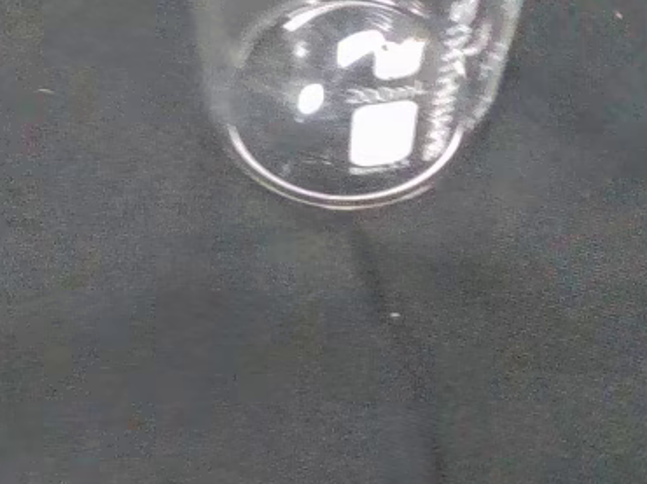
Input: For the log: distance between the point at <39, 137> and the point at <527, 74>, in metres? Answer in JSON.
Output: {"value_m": 0.111}
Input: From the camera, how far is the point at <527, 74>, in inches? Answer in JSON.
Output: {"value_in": 9.7}
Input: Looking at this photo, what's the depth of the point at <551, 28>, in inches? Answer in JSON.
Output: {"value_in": 9.9}
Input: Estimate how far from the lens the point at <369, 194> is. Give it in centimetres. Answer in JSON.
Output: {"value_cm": 23.1}
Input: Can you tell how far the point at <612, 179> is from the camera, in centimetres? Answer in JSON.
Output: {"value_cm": 23.5}
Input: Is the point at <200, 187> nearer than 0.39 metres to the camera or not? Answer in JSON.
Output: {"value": true}
